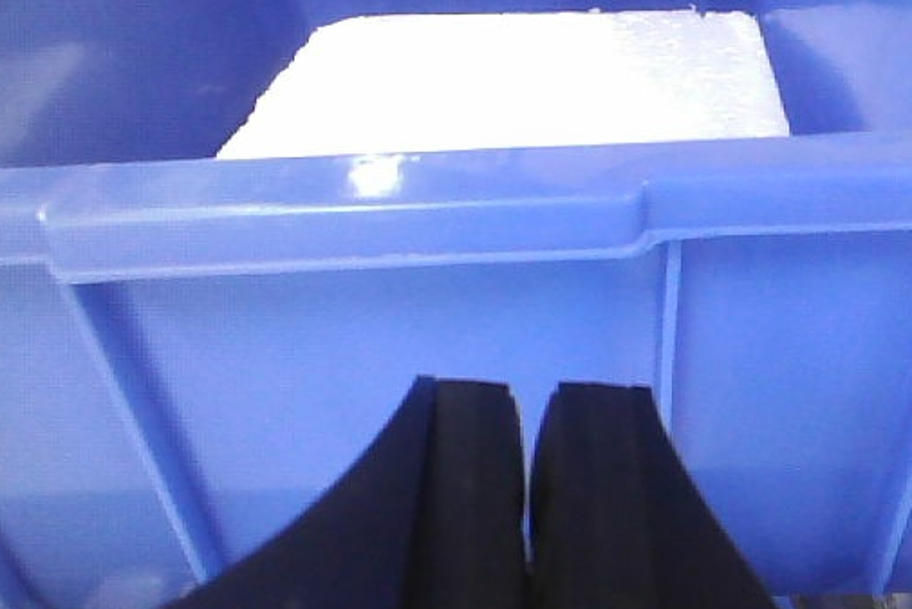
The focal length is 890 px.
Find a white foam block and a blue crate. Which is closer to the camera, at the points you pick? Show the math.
White foam block: at (510, 78), depth ~ 43.5 cm
Blue crate: at (492, 253), depth ~ 17.7 cm
Depths: 17.7 < 43.5
Closer to the camera: blue crate
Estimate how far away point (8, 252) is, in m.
0.185
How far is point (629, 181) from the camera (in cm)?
17.4
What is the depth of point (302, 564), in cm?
7.8
